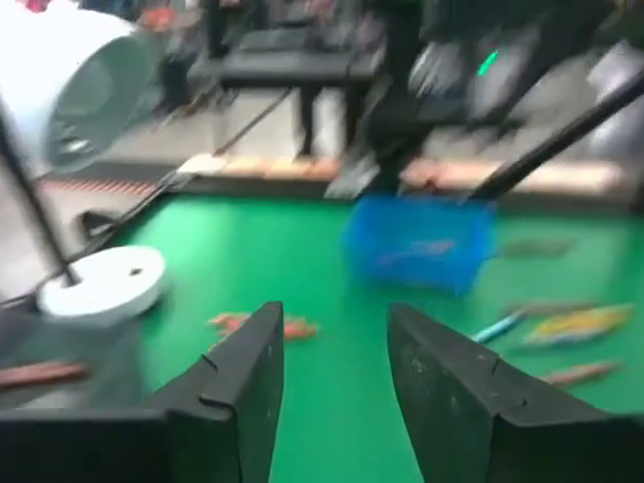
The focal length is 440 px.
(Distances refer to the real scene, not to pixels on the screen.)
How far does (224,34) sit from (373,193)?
608 millimetres

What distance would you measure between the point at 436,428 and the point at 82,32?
33.9 centimetres

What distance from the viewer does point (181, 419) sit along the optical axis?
0.121 feet

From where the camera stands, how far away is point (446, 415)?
74mm

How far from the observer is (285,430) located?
1.117 ft

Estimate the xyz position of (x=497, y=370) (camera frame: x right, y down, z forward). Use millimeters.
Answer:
(28, 21, 72)

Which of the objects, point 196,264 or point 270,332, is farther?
point 196,264

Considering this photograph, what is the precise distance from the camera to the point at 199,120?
401.2 centimetres

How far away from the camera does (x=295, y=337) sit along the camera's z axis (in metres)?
0.430

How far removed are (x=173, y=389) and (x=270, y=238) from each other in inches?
21.13

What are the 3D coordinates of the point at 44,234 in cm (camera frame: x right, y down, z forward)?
(-28.3, -0.8, 42.7)

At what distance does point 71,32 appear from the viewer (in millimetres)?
293

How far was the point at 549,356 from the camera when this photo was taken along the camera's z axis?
402 millimetres

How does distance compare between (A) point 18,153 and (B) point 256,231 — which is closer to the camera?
(A) point 18,153

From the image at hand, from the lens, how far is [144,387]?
1.226ft

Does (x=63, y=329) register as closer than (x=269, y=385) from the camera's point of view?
No

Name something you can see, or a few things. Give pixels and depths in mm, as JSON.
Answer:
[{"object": "white desk lamp", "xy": [66, 94], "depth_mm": 285}]

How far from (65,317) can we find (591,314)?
0.528 m
